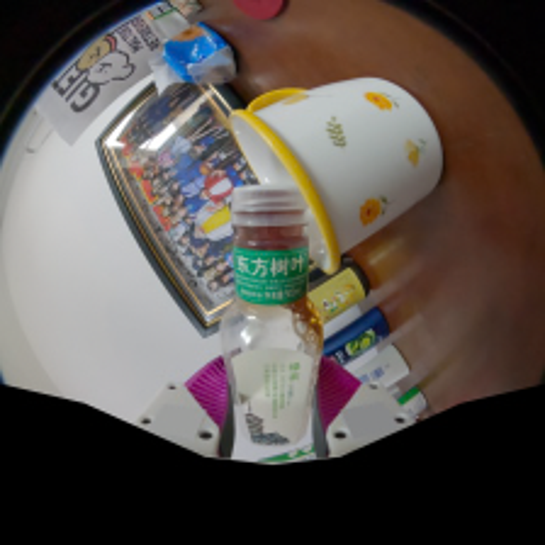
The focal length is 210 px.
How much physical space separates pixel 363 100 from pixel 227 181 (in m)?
0.334

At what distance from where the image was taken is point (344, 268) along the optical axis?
1.103 feet

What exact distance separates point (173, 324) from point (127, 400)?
51.8 cm

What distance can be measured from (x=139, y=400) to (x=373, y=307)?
0.854 metres

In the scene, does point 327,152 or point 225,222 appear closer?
point 327,152

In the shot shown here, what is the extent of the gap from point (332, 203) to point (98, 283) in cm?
67.3

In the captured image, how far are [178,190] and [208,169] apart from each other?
0.246 ft

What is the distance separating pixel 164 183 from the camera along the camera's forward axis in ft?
1.208

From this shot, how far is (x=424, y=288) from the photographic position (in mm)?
168

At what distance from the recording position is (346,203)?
2.81 inches

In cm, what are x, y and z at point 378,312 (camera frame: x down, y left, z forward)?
(7.3, -18.4, 33.8)

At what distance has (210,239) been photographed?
397 mm

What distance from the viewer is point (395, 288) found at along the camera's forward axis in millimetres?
237

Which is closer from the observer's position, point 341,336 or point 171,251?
point 341,336

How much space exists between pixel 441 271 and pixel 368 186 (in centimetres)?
12.0

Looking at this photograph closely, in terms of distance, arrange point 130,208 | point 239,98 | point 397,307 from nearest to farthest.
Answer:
point 397,307 < point 239,98 < point 130,208

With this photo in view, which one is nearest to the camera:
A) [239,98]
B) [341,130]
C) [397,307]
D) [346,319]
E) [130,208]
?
[341,130]

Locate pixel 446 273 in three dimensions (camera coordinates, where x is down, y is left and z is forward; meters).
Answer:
(0.002, -0.135, 0.124)

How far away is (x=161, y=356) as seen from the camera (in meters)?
0.525

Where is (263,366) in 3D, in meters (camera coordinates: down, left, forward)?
(0.045, 0.005, 0.094)

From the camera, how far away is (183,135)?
1.087 ft

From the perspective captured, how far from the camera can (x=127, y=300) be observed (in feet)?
1.583

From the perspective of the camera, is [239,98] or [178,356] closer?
[239,98]
